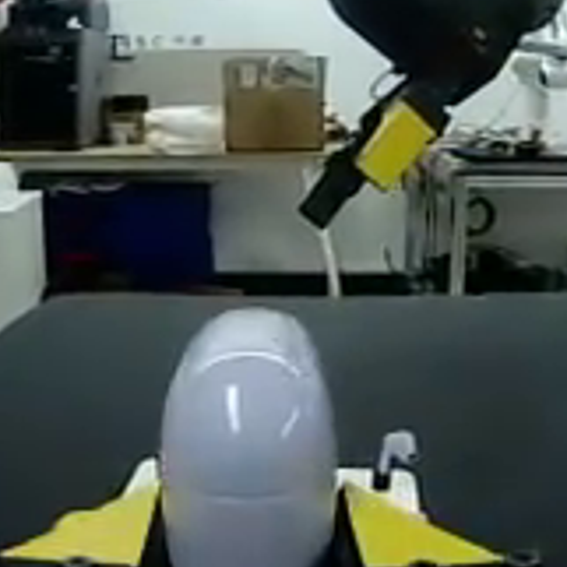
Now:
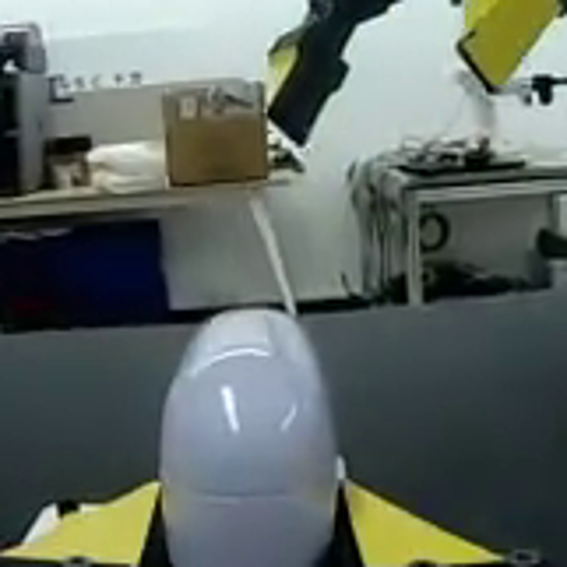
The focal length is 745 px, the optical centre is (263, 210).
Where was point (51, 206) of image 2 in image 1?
[105, 162]
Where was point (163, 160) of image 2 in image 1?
[220, 125]
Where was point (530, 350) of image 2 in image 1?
out of view
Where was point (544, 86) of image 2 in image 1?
out of view
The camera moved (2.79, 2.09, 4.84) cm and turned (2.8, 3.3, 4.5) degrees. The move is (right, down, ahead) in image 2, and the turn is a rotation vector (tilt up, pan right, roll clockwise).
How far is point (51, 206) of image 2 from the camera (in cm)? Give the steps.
In image 1: (105, 162)
Lens distortion: too large to triangulate
Depth ≈ 259.4 cm
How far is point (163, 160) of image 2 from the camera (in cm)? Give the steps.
In image 1: (220, 125)
Lens distortion: small
Corrected for the turn = (220, 125) rotated by (-2.8, -3.3, -4.5) degrees = (172, 167)
Parallax in x = 172 − 163 = 9 px, too small to triangulate
Depth ≈ 261.6 cm
